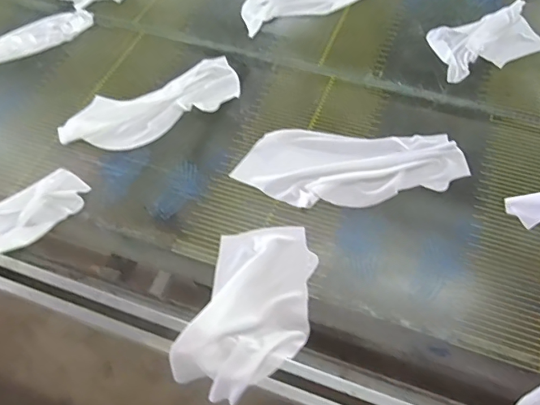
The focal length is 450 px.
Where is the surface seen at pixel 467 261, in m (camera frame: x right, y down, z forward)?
(0.350, 0.105, 0.773)

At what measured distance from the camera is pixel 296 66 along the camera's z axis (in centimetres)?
103.5

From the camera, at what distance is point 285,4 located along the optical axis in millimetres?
1183

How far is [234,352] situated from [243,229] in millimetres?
232

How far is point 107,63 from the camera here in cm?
111.5

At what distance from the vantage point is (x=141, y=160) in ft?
3.111

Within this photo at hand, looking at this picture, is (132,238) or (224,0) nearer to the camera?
(132,238)

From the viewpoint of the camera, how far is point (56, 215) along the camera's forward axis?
0.903 m

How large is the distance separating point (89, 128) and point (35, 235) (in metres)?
0.247

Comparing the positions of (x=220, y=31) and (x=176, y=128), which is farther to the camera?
(x=220, y=31)

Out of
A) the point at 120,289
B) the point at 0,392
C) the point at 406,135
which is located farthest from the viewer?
the point at 0,392

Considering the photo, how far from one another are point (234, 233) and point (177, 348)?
0.741ft

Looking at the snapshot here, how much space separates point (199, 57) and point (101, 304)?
60.6 centimetres

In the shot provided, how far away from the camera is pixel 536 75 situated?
3.258 feet

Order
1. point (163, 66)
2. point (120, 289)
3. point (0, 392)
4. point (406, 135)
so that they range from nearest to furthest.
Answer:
point (120, 289), point (406, 135), point (163, 66), point (0, 392)

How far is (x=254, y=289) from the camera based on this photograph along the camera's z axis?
0.767 metres

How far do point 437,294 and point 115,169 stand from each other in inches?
25.99

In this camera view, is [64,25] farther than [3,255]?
Yes

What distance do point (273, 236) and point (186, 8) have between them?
0.723m

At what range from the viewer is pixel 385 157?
88.4 centimetres

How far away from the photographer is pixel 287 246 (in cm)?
80.5

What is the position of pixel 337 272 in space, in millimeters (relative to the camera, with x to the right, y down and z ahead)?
(120, 122, 786)

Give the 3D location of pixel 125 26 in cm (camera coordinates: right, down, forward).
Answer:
(-37.4, -46.0, 121.7)
